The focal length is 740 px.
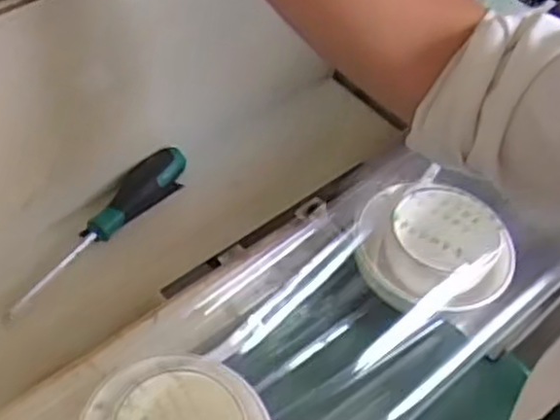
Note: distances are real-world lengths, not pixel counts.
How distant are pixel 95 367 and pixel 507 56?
0.323 m

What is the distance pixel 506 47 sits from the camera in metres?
0.390

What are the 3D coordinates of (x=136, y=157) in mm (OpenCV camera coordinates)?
(-126, -46, 643)

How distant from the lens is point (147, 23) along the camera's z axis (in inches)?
21.63

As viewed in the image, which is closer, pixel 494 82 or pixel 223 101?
pixel 494 82

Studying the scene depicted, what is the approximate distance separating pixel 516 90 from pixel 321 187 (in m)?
0.322

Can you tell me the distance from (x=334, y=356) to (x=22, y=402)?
212mm

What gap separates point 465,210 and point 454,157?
116 millimetres

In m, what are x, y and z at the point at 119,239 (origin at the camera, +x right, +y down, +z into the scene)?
(-0.134, 0.025, 0.609)

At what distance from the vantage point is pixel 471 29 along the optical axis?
41.3 centimetres

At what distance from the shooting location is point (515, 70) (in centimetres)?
37.9

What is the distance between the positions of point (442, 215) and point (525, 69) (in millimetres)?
168

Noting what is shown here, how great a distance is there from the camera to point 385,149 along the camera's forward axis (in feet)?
2.345

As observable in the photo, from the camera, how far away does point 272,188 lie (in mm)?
684

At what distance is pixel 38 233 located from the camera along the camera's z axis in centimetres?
61.1

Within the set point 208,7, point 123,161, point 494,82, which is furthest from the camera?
point 123,161

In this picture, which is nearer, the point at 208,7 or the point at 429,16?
the point at 429,16

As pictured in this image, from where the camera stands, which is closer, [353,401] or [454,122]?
[454,122]

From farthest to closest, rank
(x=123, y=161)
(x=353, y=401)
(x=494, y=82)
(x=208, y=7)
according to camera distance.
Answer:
(x=123, y=161) → (x=208, y=7) → (x=353, y=401) → (x=494, y=82)

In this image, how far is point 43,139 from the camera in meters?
0.583

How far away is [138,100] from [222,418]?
292mm

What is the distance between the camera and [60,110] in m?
0.574

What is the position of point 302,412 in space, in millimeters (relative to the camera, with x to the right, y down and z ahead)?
(14, 133, 494)
